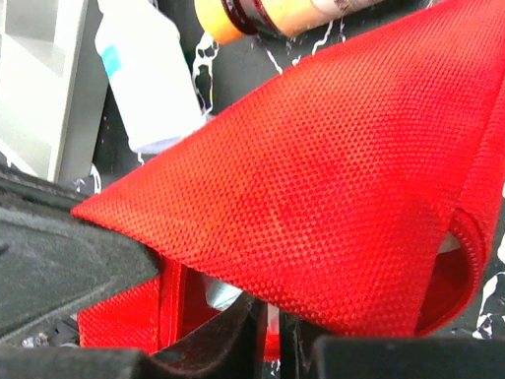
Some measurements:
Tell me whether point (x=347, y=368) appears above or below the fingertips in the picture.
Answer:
below
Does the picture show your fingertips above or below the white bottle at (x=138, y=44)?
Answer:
below
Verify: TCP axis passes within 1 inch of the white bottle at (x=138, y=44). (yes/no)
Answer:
no
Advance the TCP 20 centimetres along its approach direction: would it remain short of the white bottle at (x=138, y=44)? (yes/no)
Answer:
no
